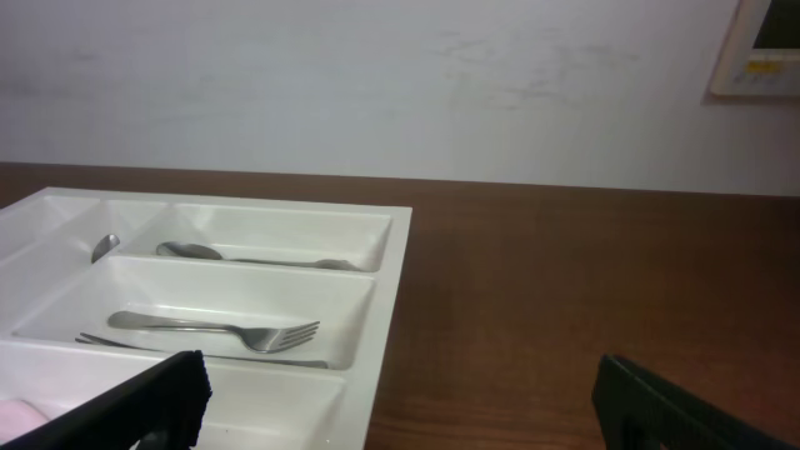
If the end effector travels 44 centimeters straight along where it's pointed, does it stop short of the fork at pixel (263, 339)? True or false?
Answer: False.
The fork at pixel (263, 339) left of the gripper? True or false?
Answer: True.
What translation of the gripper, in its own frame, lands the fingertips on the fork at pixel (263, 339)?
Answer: Left: 11.0 centimeters, down: 15.1 centimeters and forward: 18.8 centimeters.
